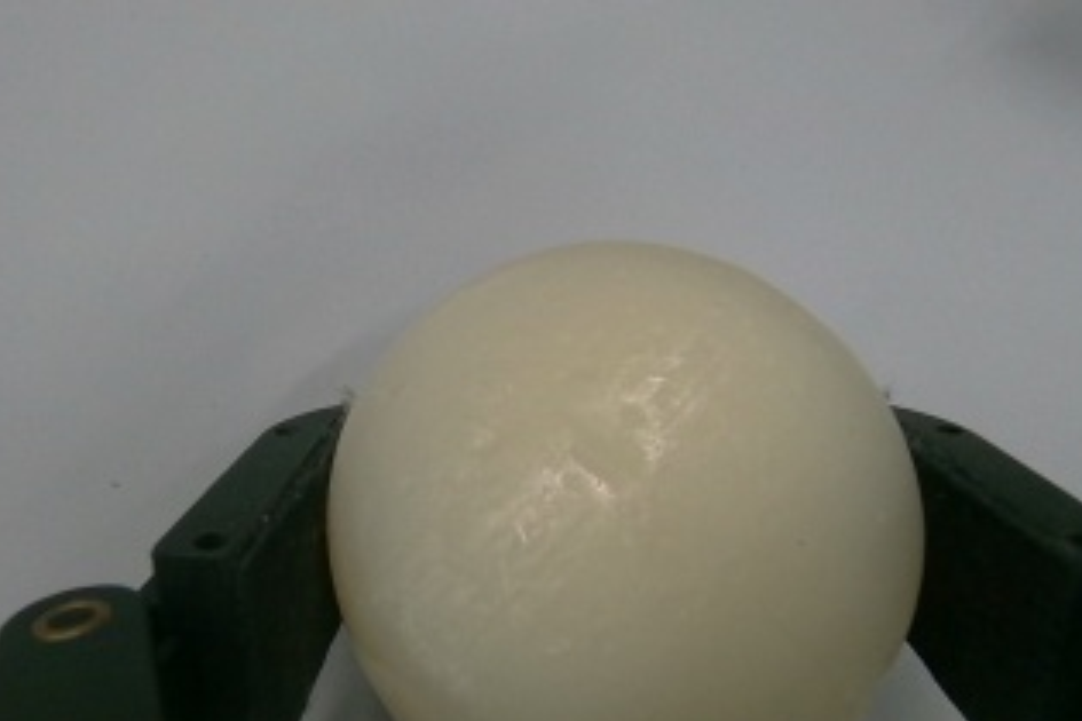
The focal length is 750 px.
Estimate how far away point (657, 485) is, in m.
0.07
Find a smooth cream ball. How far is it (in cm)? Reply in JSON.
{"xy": [626, 520], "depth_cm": 6.4}
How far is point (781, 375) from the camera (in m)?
0.07
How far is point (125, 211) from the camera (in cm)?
13.4
